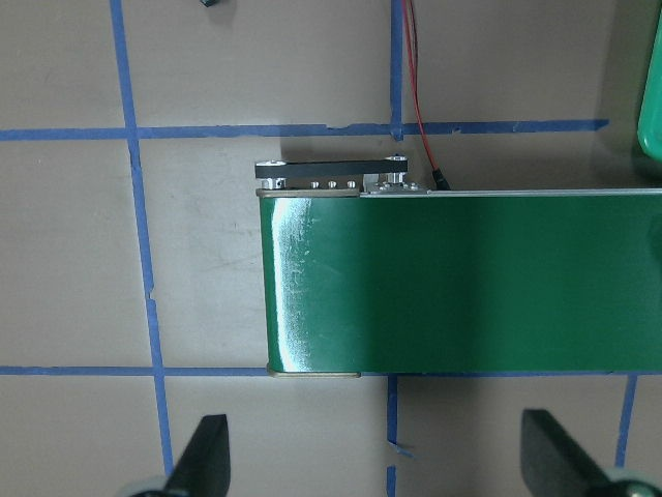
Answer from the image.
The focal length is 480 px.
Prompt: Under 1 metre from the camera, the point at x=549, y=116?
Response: Yes.

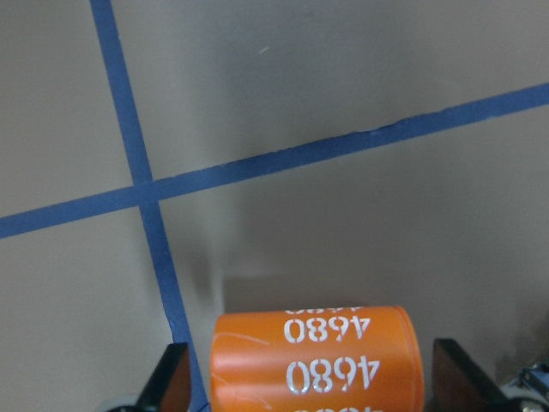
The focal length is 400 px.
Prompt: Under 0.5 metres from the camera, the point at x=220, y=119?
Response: Yes.

